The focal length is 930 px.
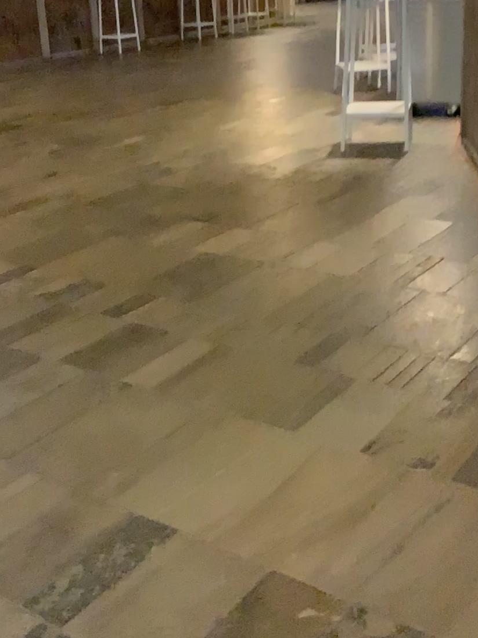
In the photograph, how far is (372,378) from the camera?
3.36 metres

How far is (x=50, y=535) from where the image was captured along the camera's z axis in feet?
8.29

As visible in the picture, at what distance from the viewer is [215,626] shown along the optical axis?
2189 mm

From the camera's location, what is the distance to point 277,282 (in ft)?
14.1

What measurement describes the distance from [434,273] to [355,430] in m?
1.51

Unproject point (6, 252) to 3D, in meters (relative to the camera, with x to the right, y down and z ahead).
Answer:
(-1.22, -0.35, 4.80)

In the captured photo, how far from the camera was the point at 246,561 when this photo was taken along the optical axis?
241 cm

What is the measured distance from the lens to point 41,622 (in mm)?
2207

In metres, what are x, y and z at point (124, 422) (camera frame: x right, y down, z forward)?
(-0.38, 0.34, 3.12)

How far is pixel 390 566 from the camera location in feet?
7.82

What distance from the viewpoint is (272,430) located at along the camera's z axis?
305cm

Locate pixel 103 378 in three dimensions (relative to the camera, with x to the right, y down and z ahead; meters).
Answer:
(-0.50, 0.22, 3.43)

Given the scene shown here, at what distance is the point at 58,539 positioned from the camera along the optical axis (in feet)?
8.23
